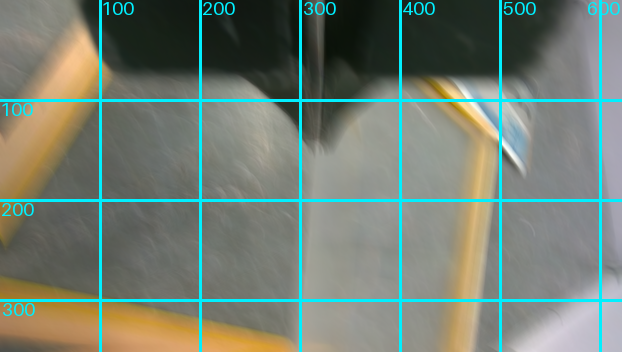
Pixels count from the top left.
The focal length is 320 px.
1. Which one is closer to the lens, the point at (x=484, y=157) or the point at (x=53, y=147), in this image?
point at (x=53, y=147)
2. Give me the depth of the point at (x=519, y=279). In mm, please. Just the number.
477
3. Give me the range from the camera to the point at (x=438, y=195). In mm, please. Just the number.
380
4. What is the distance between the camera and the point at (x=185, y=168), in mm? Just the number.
217
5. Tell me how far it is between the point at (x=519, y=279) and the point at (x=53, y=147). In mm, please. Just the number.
577
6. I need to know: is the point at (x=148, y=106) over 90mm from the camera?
yes
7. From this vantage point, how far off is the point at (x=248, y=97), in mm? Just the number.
250
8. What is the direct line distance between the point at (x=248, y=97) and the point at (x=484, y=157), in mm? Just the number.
334
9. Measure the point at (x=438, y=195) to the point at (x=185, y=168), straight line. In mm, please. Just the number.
289
